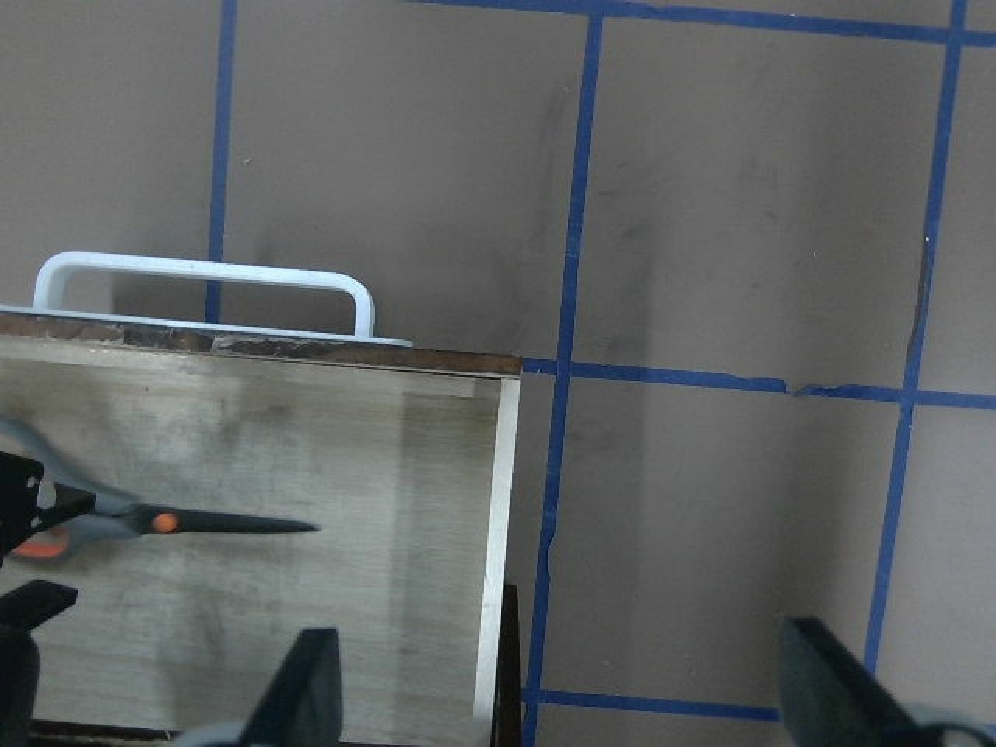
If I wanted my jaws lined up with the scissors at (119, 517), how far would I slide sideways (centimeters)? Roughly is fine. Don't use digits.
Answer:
twenty-two centimetres to the left
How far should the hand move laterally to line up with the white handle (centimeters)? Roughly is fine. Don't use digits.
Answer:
twenty-four centimetres to the left
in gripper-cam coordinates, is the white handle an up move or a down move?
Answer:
up
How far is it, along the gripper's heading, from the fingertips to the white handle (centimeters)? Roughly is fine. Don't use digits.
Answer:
twenty-one centimetres
